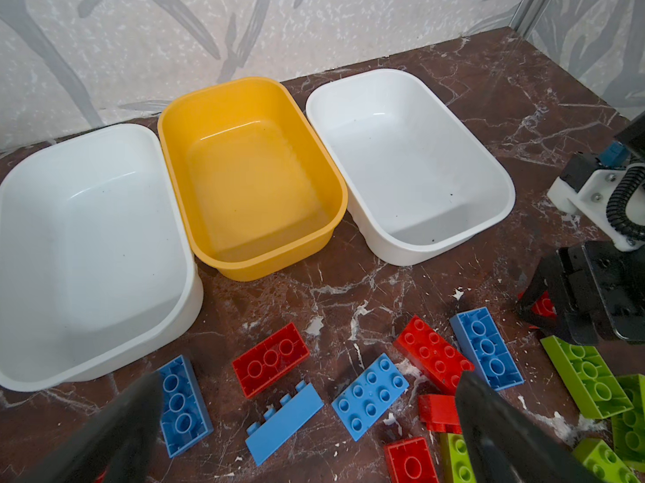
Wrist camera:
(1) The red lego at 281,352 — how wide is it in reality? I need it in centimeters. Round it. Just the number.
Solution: 3
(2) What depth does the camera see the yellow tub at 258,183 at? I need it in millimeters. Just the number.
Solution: 383
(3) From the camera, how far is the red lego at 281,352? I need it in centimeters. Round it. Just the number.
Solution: 27
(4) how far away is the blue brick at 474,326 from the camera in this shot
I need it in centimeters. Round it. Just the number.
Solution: 29
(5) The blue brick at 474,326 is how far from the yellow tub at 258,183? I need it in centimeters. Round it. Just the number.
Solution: 28
